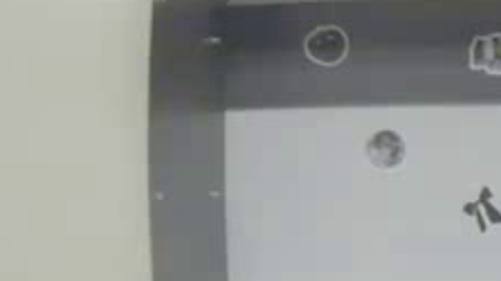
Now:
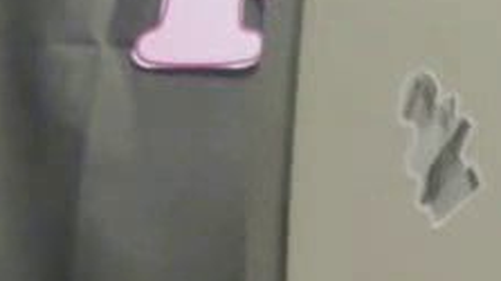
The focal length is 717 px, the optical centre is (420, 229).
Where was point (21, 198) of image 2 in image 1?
out of view
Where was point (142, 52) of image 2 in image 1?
out of view
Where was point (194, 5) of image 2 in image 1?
out of view
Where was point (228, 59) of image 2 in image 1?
out of view
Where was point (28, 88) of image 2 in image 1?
out of view
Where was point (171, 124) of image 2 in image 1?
out of view
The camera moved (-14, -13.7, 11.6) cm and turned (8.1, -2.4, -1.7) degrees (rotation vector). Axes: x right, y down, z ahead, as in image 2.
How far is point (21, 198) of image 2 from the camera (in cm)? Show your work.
Same point in image 1: out of view, so can't triangulate
Depth by eye ≈ 79.4 cm
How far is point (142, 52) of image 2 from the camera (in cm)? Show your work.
Same point in image 1: out of view, so can't triangulate
Depth by eye ≈ 86.6 cm
